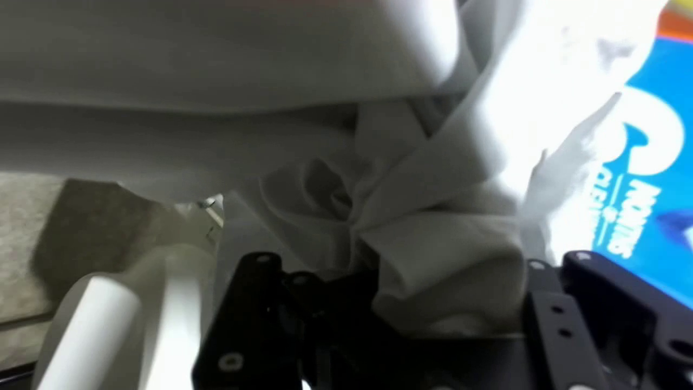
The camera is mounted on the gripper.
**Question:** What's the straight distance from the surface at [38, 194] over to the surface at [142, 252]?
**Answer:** about 0.342 m

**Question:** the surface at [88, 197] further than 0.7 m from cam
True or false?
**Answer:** true

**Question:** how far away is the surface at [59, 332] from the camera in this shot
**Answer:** about 0.658 m

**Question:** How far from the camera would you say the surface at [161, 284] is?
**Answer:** about 0.598 m

